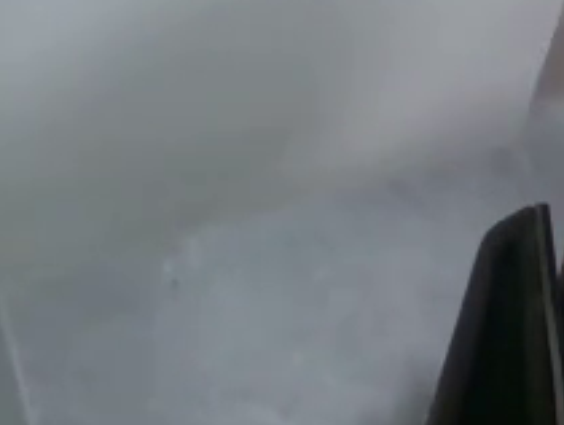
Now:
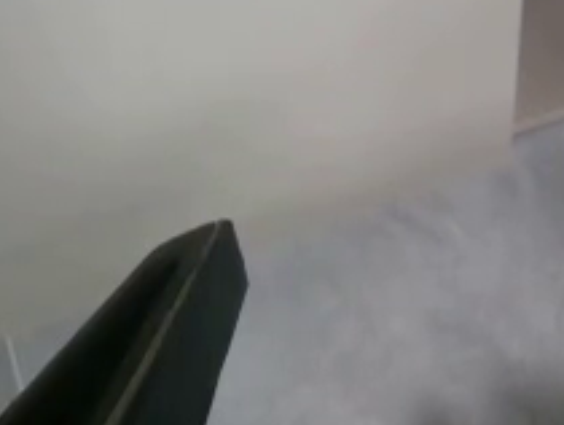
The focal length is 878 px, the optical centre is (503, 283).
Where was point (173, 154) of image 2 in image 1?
[214, 117]
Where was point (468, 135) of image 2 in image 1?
[485, 110]
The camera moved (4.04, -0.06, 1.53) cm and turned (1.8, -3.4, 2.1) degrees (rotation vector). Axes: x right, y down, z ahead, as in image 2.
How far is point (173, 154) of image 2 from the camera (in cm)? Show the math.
Match in image 1: (214, 117)
Lens distortion: small
Without the rotation = (214, 117) rotated by (-1.8, 3.4, -2.1) degrees = (267, 158)
Parallax in x = 267 - 173 = 94 px
Pixels from centre = 267 - 503 = -236 px
Depth = (focal length × move right - pixels from centre × move ahead) / parallax = (878 × 4.04 - (-236) × 1.53) / 94 = (3547.12 - (-361.08)) / 94 = 3908.2 / 94 = 41.6 cm
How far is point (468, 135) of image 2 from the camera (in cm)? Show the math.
Match in image 1: (485, 110)
Lens distortion: small
Without the rotation = (485, 110) rotated by (-1.8, 3.4, -2.1) degrees = (531, 138)
Parallax in x = 531 - 468 = 63 px
Pixels from centre = 531 - 503 = 28 px
Depth = (focal length × move right - pixels from centre × move ahead) / parallax = (878 × 4.04 - 28 × 1.53) / 63 = (3547.12 - 42.84) / 63 = 3504.28 / 63 = 55.6 cm
